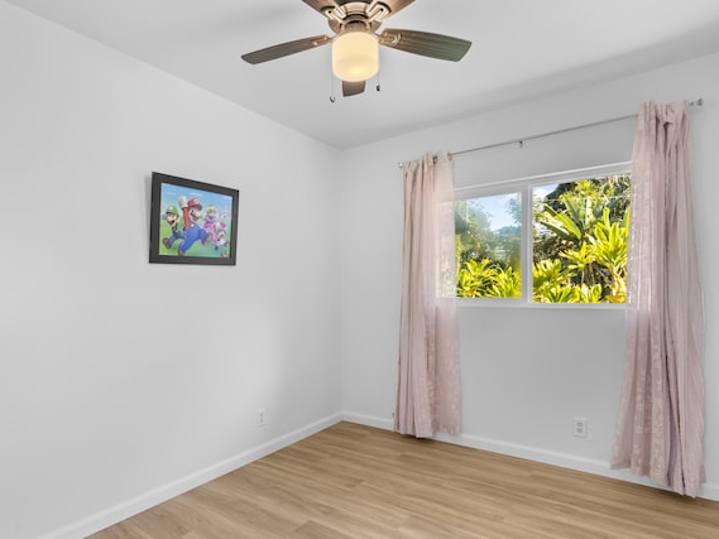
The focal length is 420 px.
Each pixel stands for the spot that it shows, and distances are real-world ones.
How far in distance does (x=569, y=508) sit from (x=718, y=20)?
2.62 meters

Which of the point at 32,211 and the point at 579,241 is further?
the point at 579,241

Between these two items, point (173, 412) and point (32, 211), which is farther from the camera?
point (173, 412)

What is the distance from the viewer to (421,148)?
11.6ft

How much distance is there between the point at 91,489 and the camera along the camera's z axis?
210 centimetres

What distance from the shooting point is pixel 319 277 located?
372 cm

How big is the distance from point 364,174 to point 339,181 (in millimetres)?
280

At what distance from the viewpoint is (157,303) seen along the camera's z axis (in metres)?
2.45

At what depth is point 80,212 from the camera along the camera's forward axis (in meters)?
2.11

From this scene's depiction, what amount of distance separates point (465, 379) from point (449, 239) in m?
1.09

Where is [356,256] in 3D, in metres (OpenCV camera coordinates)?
(-0.03, -0.12, 3.88)

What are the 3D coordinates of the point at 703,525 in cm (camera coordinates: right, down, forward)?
(173, 129, 216)

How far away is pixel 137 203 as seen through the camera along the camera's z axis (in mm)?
2352

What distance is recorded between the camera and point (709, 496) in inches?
94.9

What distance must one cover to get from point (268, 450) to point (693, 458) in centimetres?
264

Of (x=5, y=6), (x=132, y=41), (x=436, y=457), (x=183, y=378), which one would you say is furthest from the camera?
(x=436, y=457)

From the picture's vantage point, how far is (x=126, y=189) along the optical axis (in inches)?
90.8

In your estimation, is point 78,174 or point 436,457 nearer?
point 78,174

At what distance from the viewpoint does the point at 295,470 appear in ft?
9.32

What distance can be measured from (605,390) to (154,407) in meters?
2.76

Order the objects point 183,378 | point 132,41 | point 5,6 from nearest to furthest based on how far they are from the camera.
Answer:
point 5,6 → point 132,41 → point 183,378

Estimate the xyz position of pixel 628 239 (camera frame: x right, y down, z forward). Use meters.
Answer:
(1.63, -0.18, 2.59)

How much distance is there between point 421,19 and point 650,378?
2.36 m
